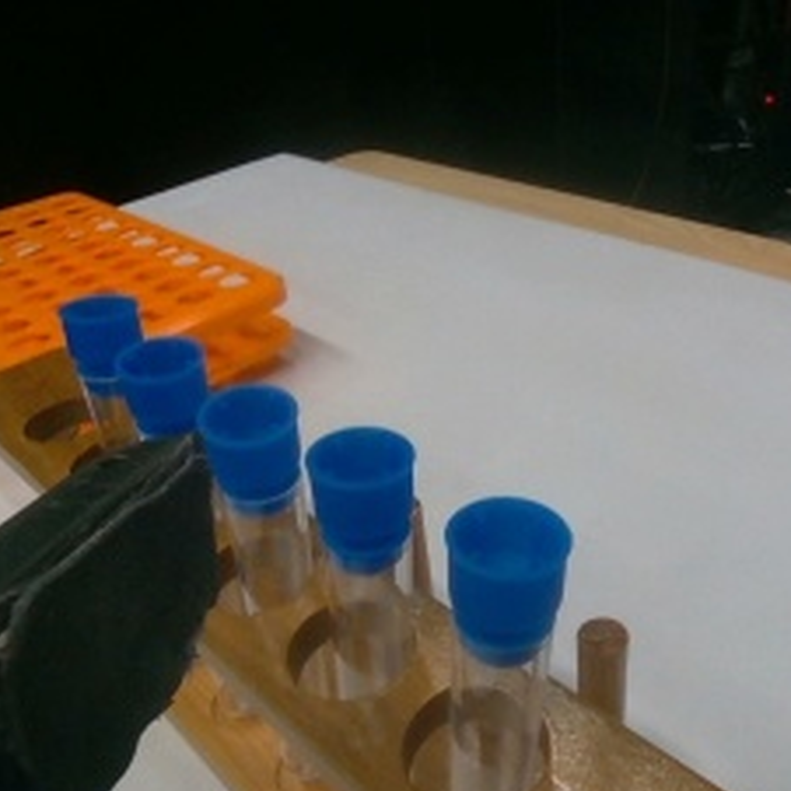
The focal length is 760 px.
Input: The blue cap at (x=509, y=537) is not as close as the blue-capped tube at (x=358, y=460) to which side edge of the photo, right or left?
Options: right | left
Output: left
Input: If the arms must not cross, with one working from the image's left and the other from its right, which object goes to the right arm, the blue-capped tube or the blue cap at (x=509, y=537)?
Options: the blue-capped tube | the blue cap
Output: the blue cap
